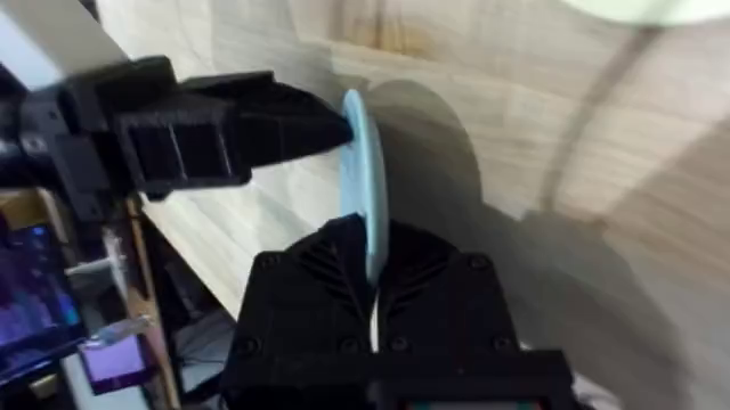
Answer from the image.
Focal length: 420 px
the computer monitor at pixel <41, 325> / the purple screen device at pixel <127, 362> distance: 37 centimeters
